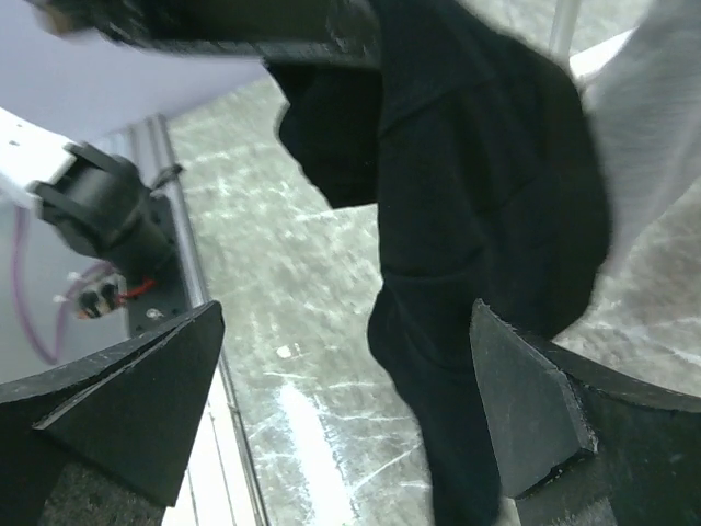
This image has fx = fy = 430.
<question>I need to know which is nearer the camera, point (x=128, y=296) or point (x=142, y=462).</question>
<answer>Point (x=142, y=462).</answer>
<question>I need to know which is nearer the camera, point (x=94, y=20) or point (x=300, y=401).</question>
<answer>Point (x=94, y=20).</answer>
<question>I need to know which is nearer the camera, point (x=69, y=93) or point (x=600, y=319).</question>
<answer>Point (x=600, y=319).</answer>
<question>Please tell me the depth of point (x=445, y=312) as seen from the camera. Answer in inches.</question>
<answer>6.3 inches.</answer>
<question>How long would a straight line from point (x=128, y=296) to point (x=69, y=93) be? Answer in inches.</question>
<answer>13.6 inches.</answer>
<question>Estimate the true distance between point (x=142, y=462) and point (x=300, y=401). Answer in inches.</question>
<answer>11.5 inches.</answer>
